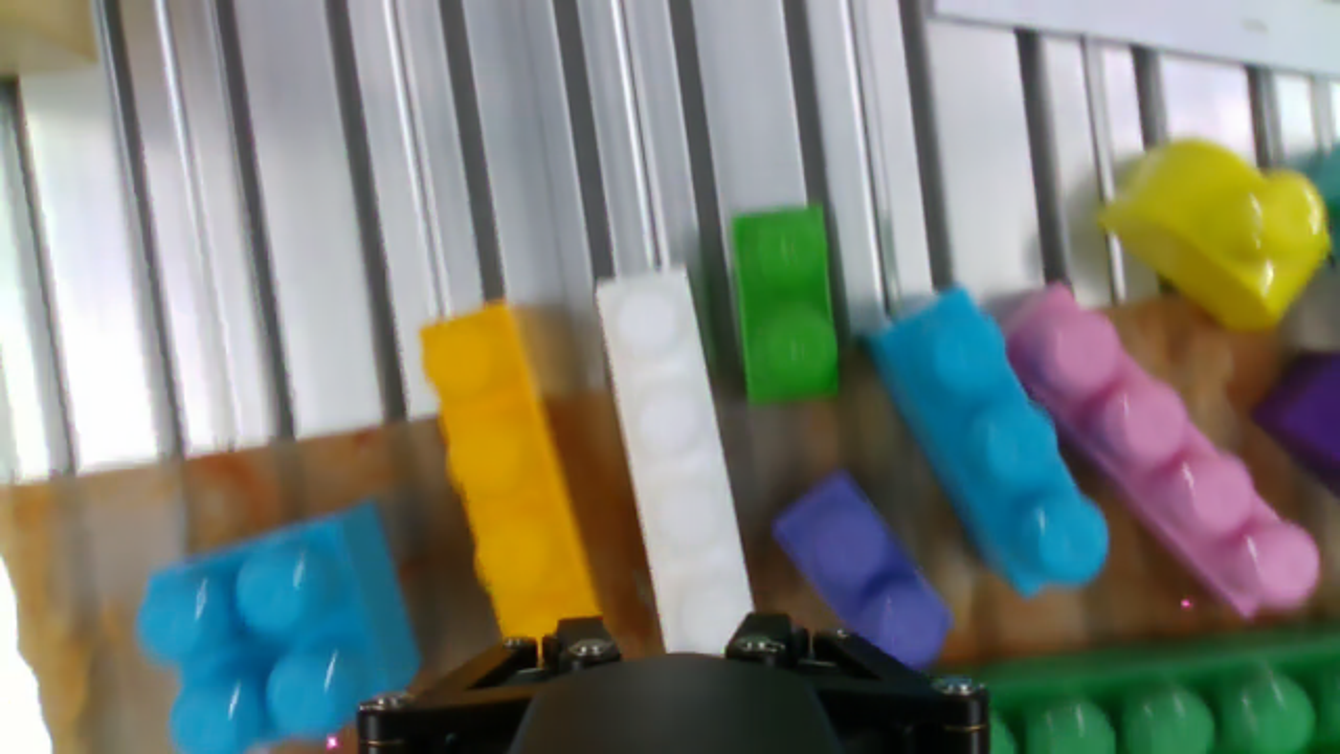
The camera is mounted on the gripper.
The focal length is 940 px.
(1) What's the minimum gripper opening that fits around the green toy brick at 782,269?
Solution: 1.2 in
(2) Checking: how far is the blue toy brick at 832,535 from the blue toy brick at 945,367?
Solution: 2.6 in
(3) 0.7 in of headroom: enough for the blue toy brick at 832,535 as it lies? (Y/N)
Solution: N
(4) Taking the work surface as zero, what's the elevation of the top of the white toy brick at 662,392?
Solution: 1.5 in
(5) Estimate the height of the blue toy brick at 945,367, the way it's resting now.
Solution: 2.4 in
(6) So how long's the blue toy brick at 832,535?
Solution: 2.6 in
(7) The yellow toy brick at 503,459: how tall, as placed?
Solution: 1.5 in
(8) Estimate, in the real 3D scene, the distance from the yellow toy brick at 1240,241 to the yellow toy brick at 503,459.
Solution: 9.3 in
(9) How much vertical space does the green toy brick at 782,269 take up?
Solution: 1.6 in
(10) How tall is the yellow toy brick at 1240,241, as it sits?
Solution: 2.2 in
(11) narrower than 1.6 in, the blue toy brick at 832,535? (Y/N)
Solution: Y
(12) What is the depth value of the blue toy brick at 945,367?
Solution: 10.9 in
